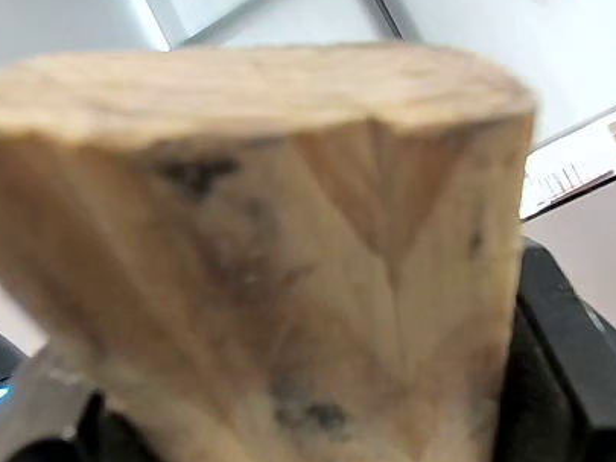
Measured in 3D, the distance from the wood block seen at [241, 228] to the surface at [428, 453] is 4.0 cm.
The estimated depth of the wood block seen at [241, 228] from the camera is 4.7 cm.
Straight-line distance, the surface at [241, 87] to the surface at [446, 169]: 2.4 cm.
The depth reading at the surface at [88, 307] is 5.3 cm.
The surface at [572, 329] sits 5.6 cm from the camera.
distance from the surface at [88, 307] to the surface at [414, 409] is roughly 4.0 cm
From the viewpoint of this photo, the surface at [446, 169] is 4.5 cm away.
